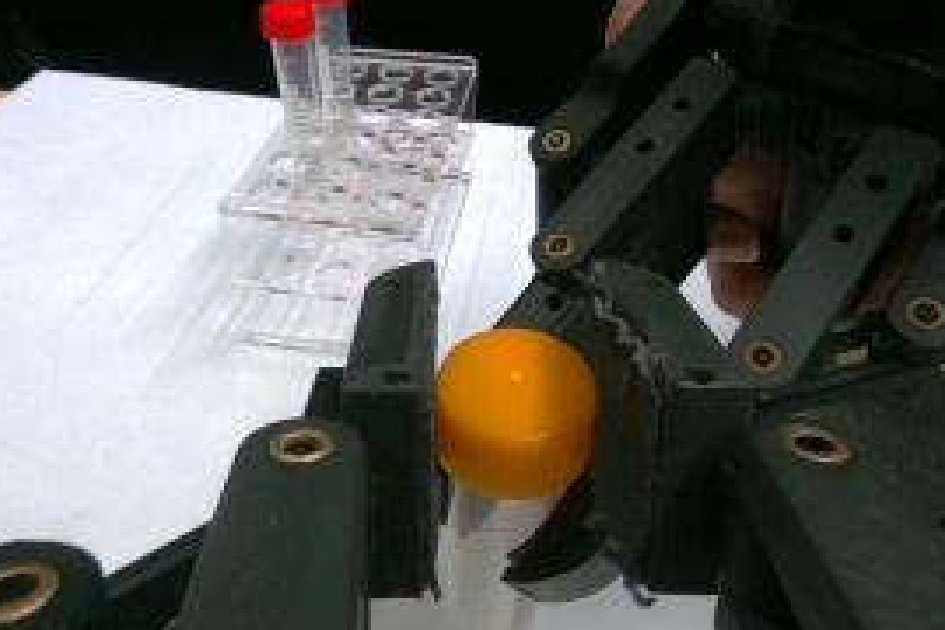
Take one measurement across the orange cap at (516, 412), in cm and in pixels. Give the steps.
Real size ≈ 2.1 cm
Endpoints: (516, 330), (516, 498)
Size in the image = 498 − 330 = 168 px
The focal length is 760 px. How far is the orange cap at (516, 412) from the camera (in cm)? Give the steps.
Distance from the camera = focal length × real size / size in the image = 760 × 2.1 / 168 = 9.5 cm
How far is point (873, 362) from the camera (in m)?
0.108
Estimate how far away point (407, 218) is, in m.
0.295
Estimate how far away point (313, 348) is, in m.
0.336
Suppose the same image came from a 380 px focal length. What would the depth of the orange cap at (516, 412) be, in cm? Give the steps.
Distance from the camera = focal length × real size / size in the image = 380 × 2.1 / 168 = 4.8 cm
